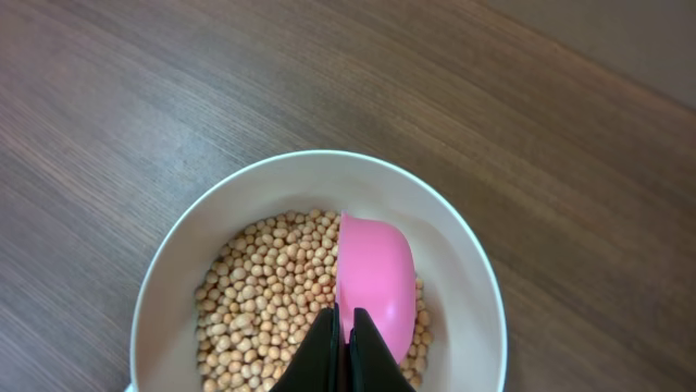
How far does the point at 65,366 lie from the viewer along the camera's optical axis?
241mm

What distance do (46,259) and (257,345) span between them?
0.194 metres

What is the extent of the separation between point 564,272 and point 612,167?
0.360 feet

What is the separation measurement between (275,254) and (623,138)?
1.056ft

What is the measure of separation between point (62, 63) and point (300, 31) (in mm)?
222

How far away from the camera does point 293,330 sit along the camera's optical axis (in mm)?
200

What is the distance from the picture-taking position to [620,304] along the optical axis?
26.5 cm

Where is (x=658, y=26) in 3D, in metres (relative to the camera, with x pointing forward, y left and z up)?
(0.359, -0.322, 0.173)

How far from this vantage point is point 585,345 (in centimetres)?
25.5

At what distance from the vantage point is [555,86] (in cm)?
33.0

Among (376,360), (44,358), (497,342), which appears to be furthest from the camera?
(44,358)

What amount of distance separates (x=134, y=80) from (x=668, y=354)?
1.592 feet

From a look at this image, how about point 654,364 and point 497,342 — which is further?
point 654,364

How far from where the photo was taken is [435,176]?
0.296 meters

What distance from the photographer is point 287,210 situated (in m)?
0.224

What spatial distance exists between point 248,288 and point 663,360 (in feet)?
0.979

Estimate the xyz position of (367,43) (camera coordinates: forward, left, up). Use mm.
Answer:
(340, -22, 147)

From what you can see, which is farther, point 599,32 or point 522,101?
point 599,32

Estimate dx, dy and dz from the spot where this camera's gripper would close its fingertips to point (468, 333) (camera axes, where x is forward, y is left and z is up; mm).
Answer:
(84, -63, -36)

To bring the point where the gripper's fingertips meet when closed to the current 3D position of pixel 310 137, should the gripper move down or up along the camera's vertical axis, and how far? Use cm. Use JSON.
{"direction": "up", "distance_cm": 8.4}

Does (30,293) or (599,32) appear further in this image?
(599,32)

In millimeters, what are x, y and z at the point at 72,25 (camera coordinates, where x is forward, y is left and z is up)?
(337, 263, 164)

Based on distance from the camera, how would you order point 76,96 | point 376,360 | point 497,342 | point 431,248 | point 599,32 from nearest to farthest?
point 376,360, point 497,342, point 431,248, point 76,96, point 599,32

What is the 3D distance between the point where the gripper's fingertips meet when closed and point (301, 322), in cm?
11.4

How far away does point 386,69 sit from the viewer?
331 mm

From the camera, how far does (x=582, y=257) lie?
0.908ft

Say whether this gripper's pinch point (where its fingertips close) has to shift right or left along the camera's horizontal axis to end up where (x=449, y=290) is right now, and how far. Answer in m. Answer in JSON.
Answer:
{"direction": "right", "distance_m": 0.058}
